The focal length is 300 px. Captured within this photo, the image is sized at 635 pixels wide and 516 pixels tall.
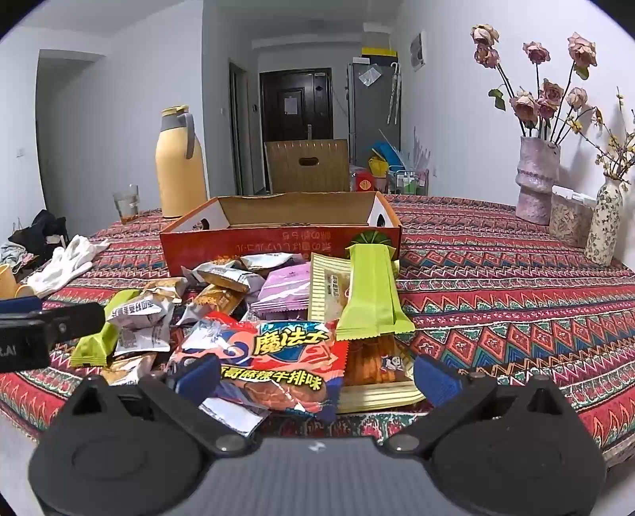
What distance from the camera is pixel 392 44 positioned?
101.86 inches

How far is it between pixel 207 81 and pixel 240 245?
10.007ft

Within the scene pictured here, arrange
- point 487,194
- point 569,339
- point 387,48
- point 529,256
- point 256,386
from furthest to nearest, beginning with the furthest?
point 387,48, point 487,194, point 529,256, point 569,339, point 256,386

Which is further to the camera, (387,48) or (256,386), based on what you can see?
(387,48)

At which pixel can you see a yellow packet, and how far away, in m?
(328,286), 0.287 m

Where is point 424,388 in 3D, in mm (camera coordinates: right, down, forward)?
(46, 45, 118)

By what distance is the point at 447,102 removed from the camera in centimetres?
145.0

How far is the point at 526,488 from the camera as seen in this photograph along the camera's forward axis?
33 millimetres

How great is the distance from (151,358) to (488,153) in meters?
1.439

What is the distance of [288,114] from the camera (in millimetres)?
4339

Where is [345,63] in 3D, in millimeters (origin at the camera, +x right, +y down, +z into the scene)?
(444, -3634, 3799)

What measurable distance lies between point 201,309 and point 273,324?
0.102m

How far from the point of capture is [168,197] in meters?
0.710

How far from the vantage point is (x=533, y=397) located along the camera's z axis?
2.57 inches

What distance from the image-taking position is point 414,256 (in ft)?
1.460

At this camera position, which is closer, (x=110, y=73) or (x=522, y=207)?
(x=522, y=207)

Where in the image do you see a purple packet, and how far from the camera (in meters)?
[282, 292], 0.288 meters

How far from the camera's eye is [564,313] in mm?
282

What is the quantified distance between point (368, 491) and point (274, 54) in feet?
17.604

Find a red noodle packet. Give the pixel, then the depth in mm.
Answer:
[278,357], 197 mm
